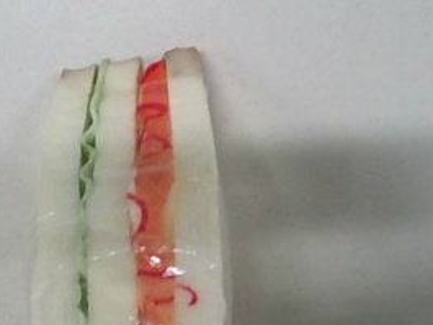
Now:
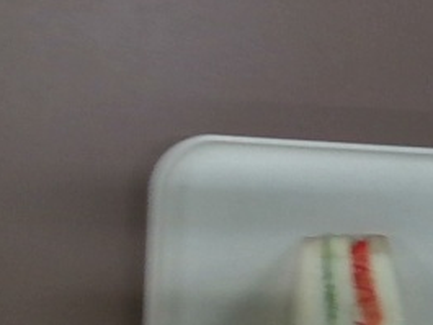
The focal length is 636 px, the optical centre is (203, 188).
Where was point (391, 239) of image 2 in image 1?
[209, 52]
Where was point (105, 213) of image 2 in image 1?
out of view
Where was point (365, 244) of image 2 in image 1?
[162, 66]
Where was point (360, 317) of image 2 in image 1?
[136, 188]
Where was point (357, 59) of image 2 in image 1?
out of view
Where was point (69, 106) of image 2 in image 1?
out of view
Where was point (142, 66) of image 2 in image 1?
out of view
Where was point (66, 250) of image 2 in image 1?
out of view
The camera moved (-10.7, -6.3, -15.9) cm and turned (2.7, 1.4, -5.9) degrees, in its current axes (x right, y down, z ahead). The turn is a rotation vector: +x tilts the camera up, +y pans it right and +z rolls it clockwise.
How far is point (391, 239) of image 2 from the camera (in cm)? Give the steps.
Match in image 1: (209, 52)
Lens distortion: small
Without the rotation = (209, 52) rotated by (-2.7, -1.4, 5.9) degrees = (206, 84)
Parallax in x = 206 - 391 = -185 px
Pixels from centre = 206 - 203 = 3 px
Depth = (focal length * move right - pixels from centre * move ahead) / parallax = (636 * (-10.7) - 3 * (-15.9)) / (-185) = (-6805.2 - (-47.7)) / (-185) = -6757.5 / (-185) = 36.5 cm
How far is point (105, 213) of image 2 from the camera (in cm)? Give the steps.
Match in image 1: out of view, so can't triangulate
Estimated depth ~ 37.0 cm
